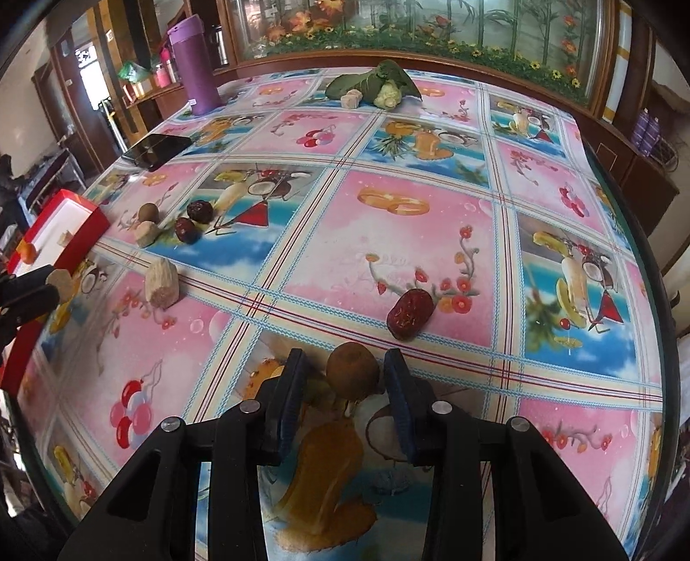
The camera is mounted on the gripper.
- Estimate how far from the lens the red date at (409,313) is. Give it in centimetres. Answer in JSON.
- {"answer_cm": 12.4}
- From where this photo was taken, how far away is the brown round fruit at (352,369)? Give it in centimetres. Answer in JSON.
- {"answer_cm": 10.9}
- Find the difference in distance from the camera, the surface at (418,155) versus the surface at (231,228). Give it in centimetres. Answer in JSON.
- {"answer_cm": 4.5}
